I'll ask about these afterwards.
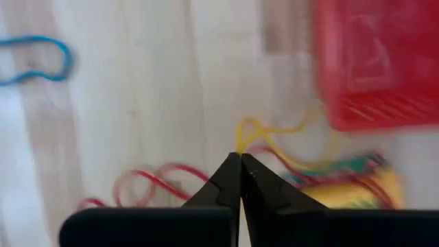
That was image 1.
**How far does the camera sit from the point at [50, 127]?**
about 6.4 inches

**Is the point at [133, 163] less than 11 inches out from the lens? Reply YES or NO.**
YES

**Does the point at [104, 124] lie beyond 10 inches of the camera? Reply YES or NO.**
NO

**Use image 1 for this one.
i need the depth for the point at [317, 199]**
about 5.6 inches

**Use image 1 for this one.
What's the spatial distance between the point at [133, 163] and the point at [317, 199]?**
about 5.0 inches

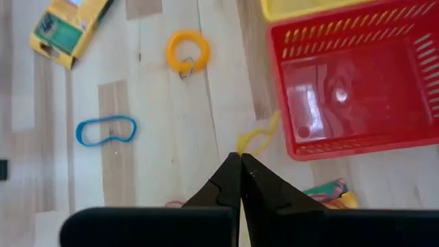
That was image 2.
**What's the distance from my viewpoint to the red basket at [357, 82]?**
about 8.5 inches

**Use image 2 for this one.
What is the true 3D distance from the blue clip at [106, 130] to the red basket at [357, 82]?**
about 10.6 inches

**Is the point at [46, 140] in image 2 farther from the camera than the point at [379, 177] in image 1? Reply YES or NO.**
YES

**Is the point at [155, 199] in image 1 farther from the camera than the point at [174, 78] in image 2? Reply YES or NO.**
NO

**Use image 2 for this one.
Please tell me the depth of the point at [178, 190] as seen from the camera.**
about 9.1 inches

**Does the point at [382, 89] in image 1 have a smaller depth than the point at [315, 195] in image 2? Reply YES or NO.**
YES

